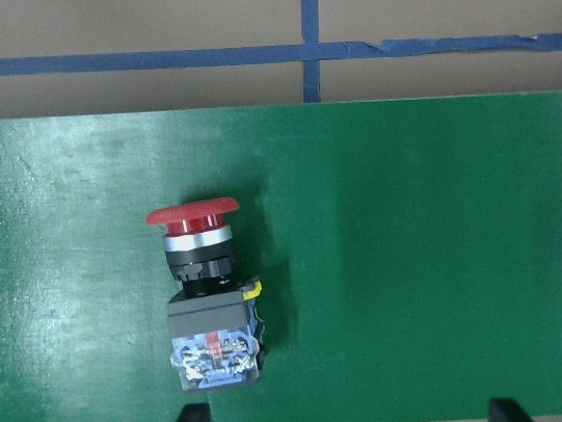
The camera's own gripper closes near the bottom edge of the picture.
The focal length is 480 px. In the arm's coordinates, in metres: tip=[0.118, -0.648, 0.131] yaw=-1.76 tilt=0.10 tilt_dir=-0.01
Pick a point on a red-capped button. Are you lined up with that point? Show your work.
Red-capped button: pixel (196, 217)
Spot straight below the gripper: (338, 359)
Gap right in the picture ≈ -0.060 m
Gap up in the picture ≈ 0.067 m
Picture right, in the arm's axes = (cos(yaw), sin(yaw)) = (cos(-1.76), sin(-1.76)) = (-0.188, -0.982)
Picture up, in the arm's axes = (-sin(yaw), cos(yaw)) = (0.982, -0.188)
Move = gap right * picture right + gap up * picture up = -0.060 * (-0.188, -0.982) + 0.067 * (0.982, -0.188) = (0.077, 0.046) m
Goal = tip + move = (0.118, -0.648) + (0.077, 0.046) = (0.195, -0.602) m
Length of the move = sqrt(0.077^2 + 0.046^2) = 0.090 m
Lined up (within 0.02 m)? 0.090 >= 0.02, so no
